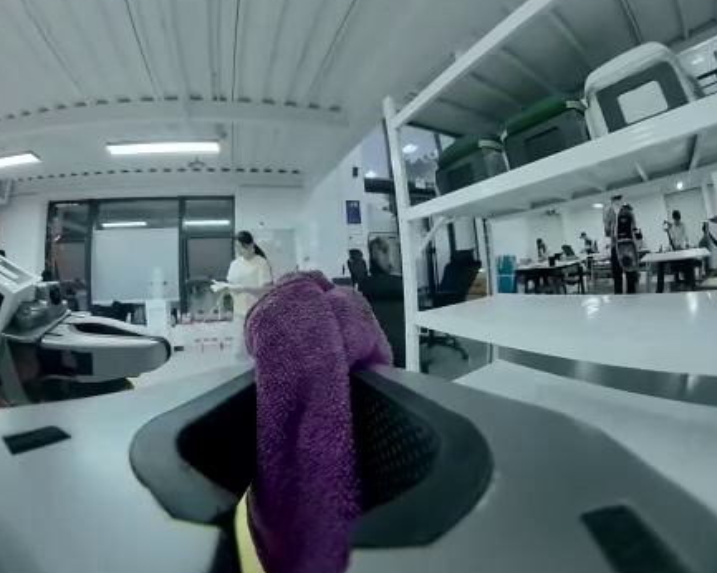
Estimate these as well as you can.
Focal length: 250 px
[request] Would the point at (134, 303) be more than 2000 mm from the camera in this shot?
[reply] yes
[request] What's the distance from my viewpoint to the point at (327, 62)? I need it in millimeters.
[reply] Depth: 1530 mm.
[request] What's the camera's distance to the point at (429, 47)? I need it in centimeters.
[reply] Approximately 124.8 cm.
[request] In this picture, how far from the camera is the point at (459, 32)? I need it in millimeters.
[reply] 1060 mm.
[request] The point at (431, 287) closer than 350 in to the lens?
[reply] yes
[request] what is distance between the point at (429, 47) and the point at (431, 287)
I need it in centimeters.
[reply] The distance is about 489.3 cm.
